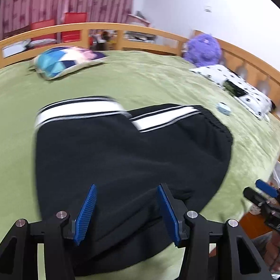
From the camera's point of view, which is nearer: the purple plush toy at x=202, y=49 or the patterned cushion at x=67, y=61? patterned cushion
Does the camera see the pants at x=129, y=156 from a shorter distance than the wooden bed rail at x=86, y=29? yep
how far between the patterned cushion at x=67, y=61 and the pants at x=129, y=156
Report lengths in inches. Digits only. 22
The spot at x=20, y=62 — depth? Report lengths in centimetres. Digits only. 64
